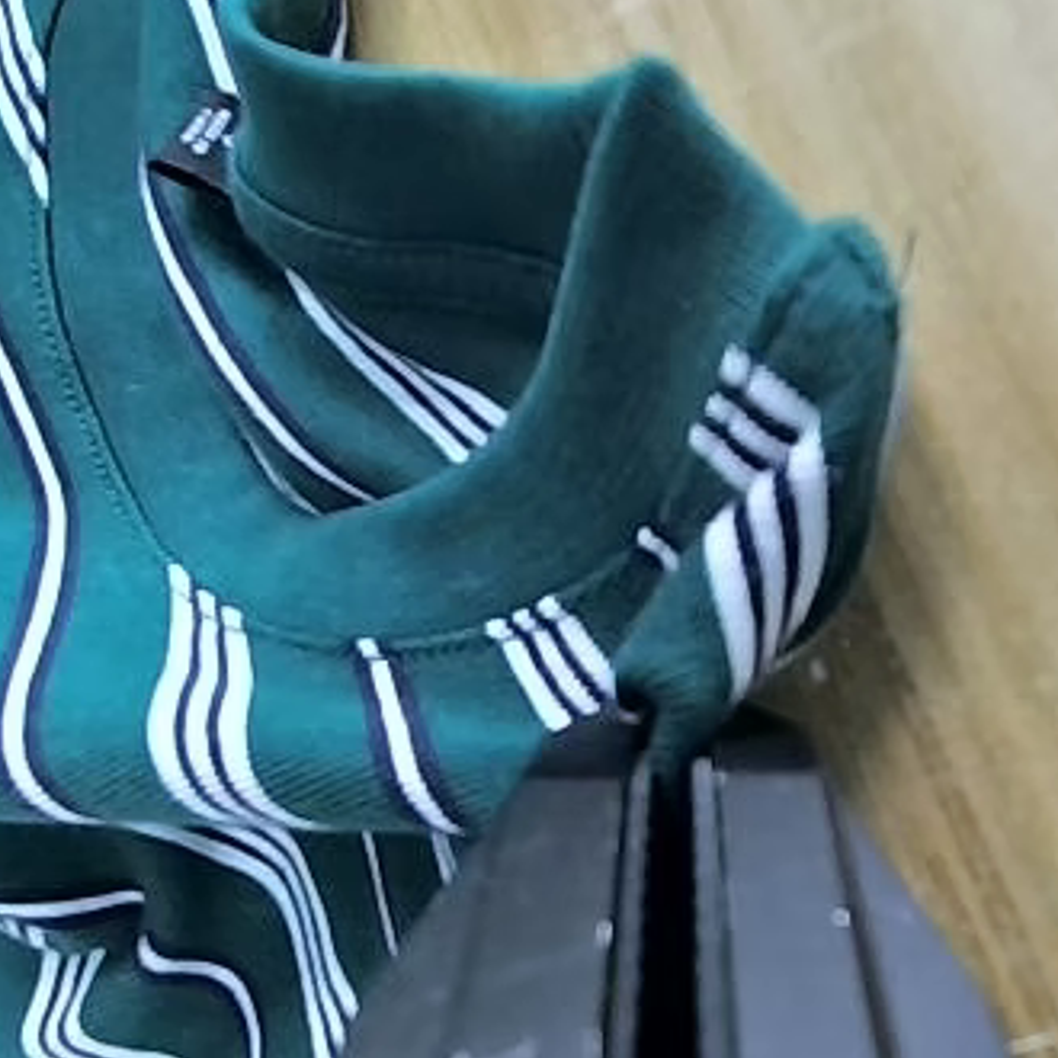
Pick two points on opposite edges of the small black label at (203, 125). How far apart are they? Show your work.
True span ≈ 1.2 cm
Endpoints: (188, 180), (213, 90)
Apparent span = √((213 - 188)² + (180 - 90)²) = 93 px
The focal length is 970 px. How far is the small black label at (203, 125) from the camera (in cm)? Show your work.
Depth = focal length · true span / apparent span = 970 · 1.2 / 93 = 12.5 cm
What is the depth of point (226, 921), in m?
0.124
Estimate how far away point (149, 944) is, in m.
0.130
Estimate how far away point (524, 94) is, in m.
0.094
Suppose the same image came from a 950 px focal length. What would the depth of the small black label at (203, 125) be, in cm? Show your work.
Depth = focal length · true span / apparent span = 950 · 1.2 / 93 = 12.3 cm
